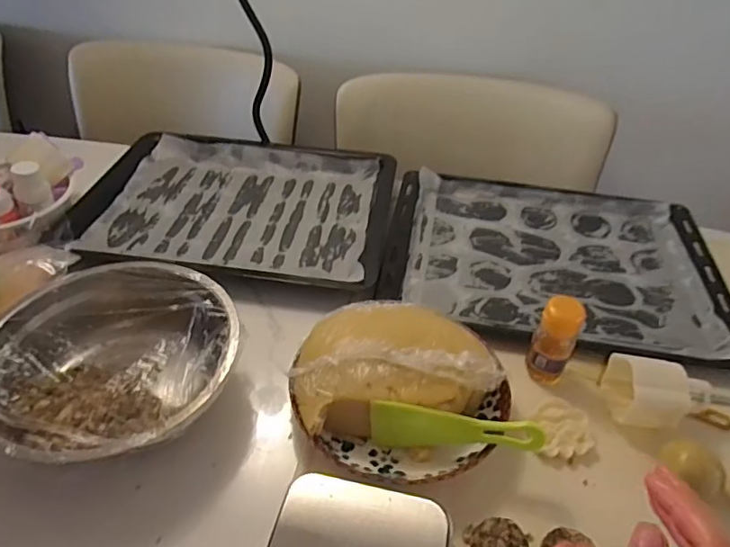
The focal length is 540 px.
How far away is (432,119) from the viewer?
0.894m

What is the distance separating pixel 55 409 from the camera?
1.462 ft

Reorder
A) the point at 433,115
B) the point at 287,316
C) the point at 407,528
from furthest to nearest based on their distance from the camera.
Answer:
the point at 433,115 → the point at 287,316 → the point at 407,528

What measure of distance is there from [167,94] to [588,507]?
102.7 centimetres

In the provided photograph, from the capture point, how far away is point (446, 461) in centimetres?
44.6

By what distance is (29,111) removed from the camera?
0.965 meters

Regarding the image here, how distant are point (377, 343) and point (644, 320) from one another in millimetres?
323

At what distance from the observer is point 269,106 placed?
2.850 feet

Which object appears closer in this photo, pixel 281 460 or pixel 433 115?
pixel 281 460

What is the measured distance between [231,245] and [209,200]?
10.2cm

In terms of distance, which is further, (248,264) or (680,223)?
(680,223)

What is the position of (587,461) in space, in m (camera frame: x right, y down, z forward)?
(0.192, 0.162, 0.469)

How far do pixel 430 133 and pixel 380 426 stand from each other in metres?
0.569

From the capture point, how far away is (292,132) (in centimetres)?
89.5

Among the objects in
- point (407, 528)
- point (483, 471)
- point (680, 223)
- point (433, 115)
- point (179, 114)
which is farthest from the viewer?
point (179, 114)

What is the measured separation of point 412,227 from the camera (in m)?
0.703

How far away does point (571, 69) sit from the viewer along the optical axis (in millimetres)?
1448

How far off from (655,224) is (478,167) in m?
0.299

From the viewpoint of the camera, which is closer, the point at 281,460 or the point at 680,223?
the point at 281,460

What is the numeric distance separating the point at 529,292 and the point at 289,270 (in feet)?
0.911

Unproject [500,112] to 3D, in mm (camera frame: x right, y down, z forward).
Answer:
(220, -263, 886)

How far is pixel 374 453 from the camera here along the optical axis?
455 millimetres

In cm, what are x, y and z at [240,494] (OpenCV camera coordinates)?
(-10.0, 17.8, 43.6)
